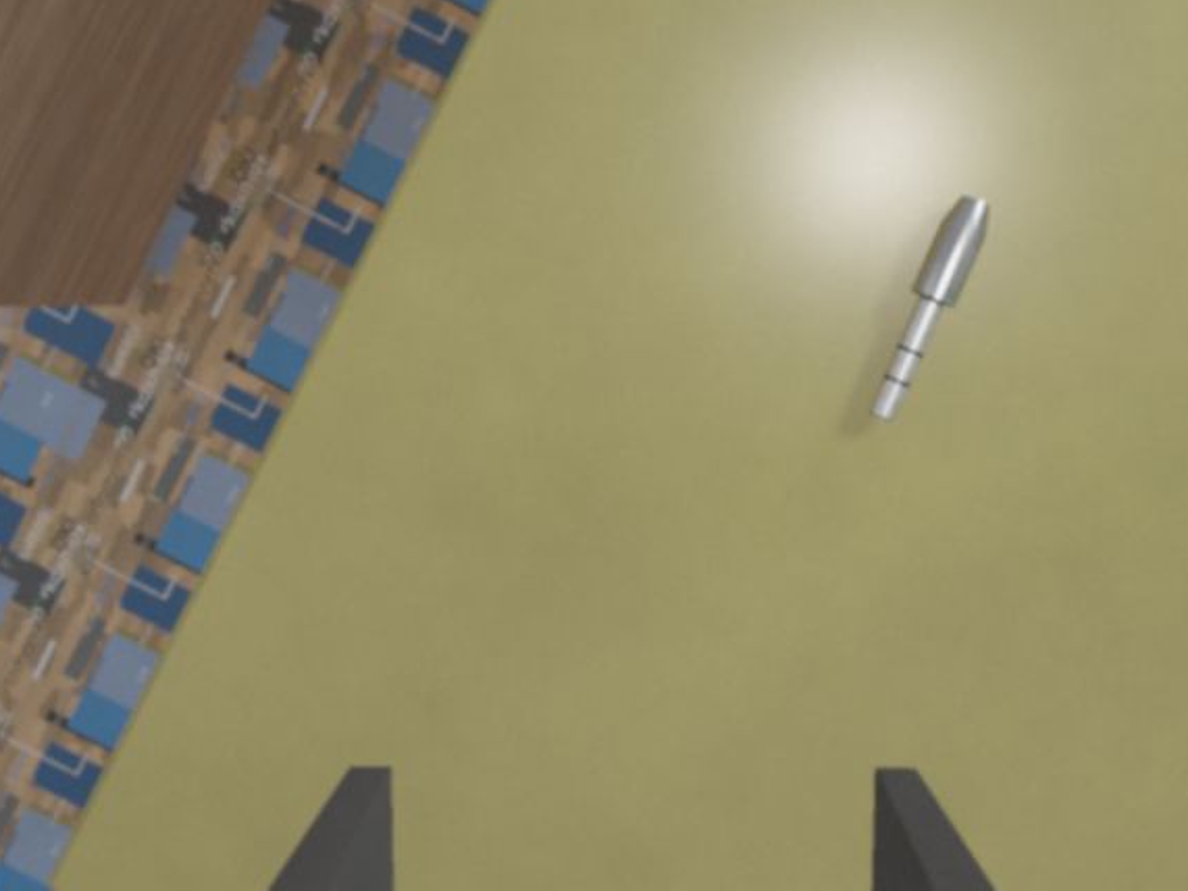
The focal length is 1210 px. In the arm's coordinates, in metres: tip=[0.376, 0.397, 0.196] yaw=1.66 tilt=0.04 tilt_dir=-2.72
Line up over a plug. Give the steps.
Plug: at (937, 294)
Spot straight below the gripper: (639, 615)
Error right in the picture: about 0.066 m
Error up in the picture: about 0.077 m
Picture right, in the arm's axes = (cos(yaw), sin(yaw)) = (cos(1.66), sin(1.66)) = (-0.089, 0.996)
Picture up, in the arm's axes = (-sin(yaw), cos(yaw)) = (-0.996, -0.089)
Move = error right * picture right + error up * picture up = 0.066 * (-0.089, 0.996) + 0.077 * (-0.996, -0.089) = (-0.083, 0.059) m
New position = tip + move = (0.376, 0.397) + (-0.083, 0.059) = (0.293, 0.456) m
Distance to move = sqrt((-0.083)^2 + 0.059^2) = 0.102 m
Already lined up (within 0.02 m)? 0.102 >= 0.02, so no
